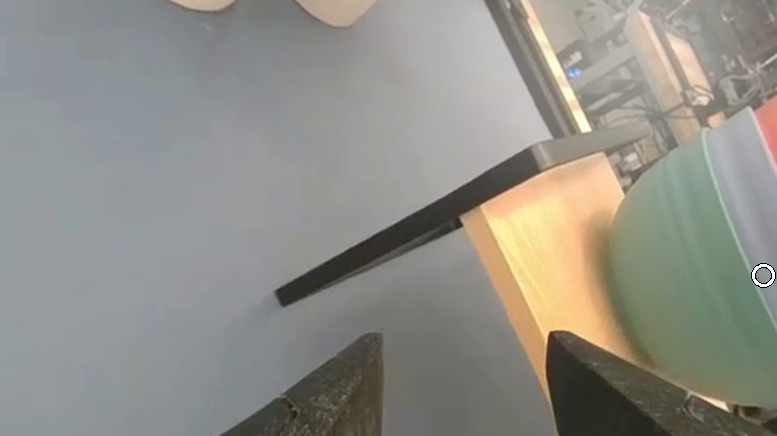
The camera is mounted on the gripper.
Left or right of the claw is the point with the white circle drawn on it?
Right
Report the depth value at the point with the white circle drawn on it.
About 212 mm
